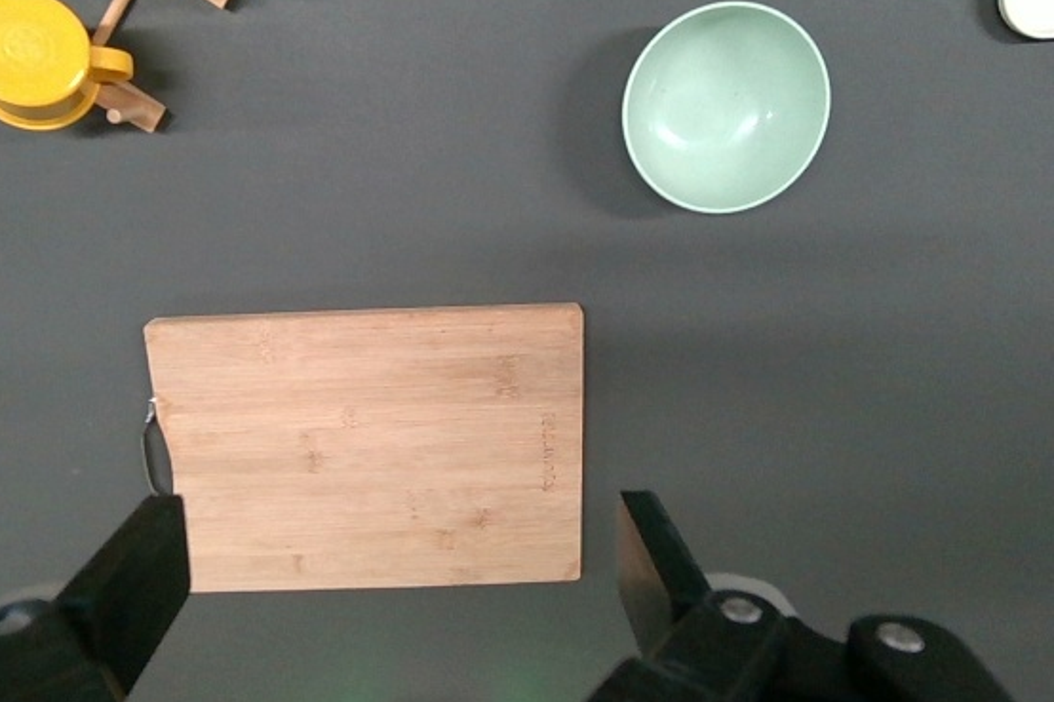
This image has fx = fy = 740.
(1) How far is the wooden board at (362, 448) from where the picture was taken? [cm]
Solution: Roughly 58.1 cm.
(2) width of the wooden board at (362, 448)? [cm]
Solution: Roughly 32.3 cm.
